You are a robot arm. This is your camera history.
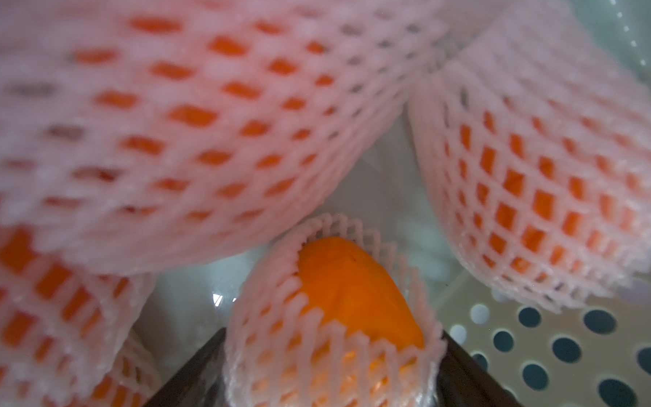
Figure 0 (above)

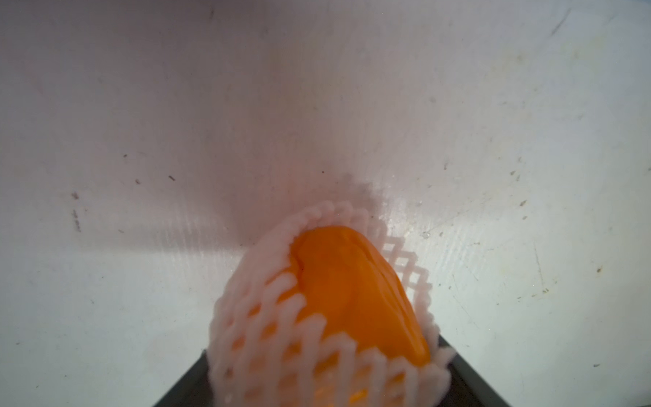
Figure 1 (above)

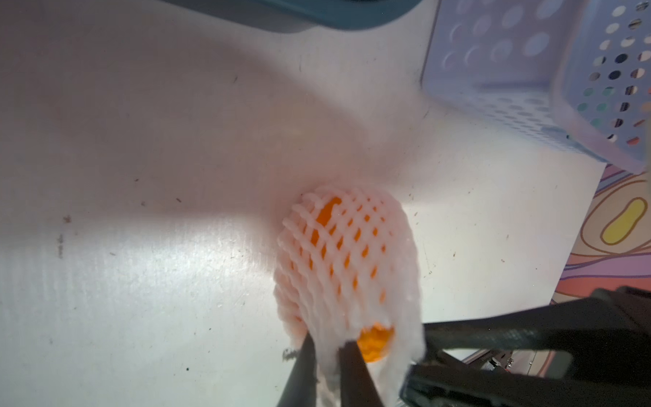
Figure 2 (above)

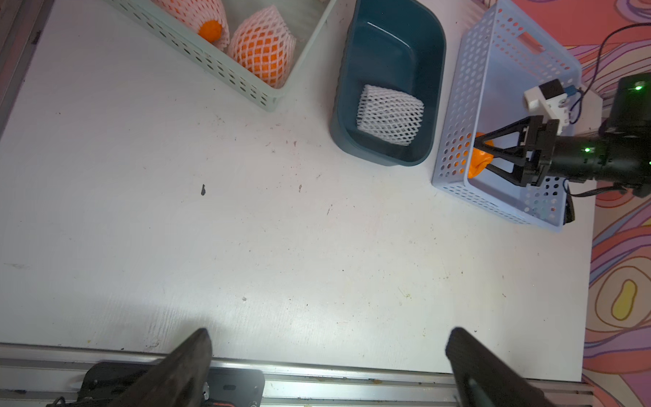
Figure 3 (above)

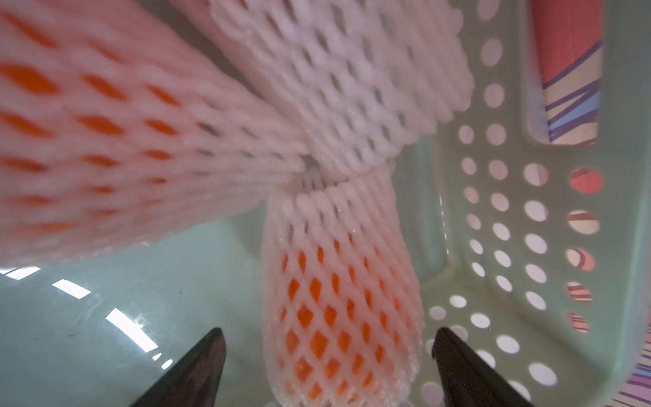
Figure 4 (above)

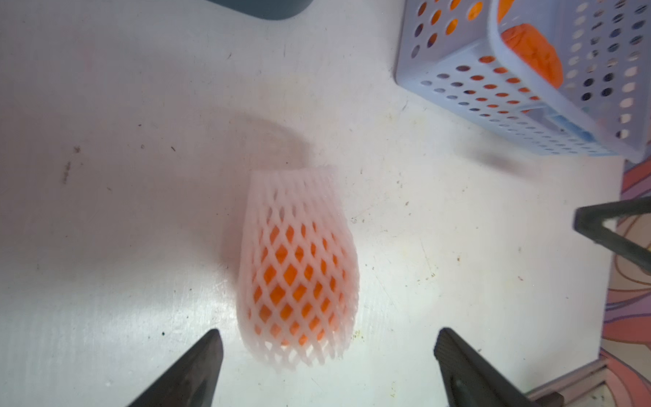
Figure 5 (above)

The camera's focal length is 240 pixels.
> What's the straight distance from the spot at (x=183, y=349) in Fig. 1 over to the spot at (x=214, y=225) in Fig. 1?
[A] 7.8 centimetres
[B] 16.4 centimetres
[A] 7.8 centimetres
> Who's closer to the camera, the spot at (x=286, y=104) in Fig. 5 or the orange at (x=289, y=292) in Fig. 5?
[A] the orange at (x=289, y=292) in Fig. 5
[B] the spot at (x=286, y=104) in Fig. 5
[A] the orange at (x=289, y=292) in Fig. 5
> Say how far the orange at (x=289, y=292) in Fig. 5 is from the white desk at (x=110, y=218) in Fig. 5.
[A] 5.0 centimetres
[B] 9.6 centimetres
[B] 9.6 centimetres
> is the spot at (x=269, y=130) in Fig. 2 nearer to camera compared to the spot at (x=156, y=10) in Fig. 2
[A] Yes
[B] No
[B] No
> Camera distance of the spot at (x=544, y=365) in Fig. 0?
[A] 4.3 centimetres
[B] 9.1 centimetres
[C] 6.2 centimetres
[B] 9.1 centimetres
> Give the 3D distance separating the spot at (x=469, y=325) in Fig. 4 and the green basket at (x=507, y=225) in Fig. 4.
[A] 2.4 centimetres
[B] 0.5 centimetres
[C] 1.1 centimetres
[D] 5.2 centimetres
[D] 5.2 centimetres
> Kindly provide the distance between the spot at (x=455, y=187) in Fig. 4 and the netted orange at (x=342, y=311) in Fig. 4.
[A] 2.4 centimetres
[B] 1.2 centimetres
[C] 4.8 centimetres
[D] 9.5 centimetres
[D] 9.5 centimetres
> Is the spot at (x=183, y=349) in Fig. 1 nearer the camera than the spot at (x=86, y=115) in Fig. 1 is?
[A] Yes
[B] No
[B] No
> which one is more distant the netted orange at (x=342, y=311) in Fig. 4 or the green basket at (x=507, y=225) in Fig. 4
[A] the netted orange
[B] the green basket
[B] the green basket
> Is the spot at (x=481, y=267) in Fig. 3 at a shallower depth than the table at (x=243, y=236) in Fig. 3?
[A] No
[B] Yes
[A] No
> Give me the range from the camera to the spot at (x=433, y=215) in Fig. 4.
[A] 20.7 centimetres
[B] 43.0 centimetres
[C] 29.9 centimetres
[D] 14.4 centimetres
[D] 14.4 centimetres
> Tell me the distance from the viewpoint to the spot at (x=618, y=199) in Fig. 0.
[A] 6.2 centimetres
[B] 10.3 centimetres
[A] 6.2 centimetres
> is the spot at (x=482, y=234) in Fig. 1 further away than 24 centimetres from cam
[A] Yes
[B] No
[B] No
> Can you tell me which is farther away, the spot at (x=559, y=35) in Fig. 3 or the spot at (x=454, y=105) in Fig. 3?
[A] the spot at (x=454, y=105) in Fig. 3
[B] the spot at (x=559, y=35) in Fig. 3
[B] the spot at (x=559, y=35) in Fig. 3
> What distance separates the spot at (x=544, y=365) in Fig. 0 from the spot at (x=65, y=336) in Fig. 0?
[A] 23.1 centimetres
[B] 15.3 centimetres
[B] 15.3 centimetres
